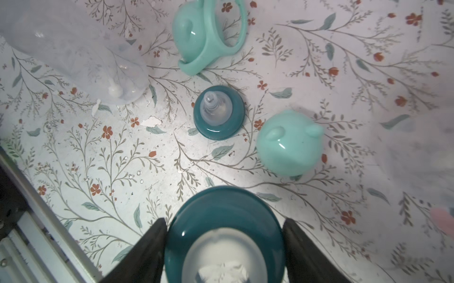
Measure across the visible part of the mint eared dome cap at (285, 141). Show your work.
Actual span ≈ 6.2 cm
Opposite edges: (262, 127), (317, 161)
Span in pixels = √((317 - 262)² + (161 - 127)²) = 65 px
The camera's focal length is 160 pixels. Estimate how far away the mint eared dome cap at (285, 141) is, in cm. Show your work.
Distance = focal length · actual span / span in pixels = 160 · 6.2 / 65 = 15.3 cm
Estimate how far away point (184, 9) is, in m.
0.188
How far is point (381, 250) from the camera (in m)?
0.164
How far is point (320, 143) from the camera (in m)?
0.153
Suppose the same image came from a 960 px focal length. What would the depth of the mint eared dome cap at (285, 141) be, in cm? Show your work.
Distance = focal length · actual span / span in pixels = 960 · 6.2 / 65 = 91.6 cm
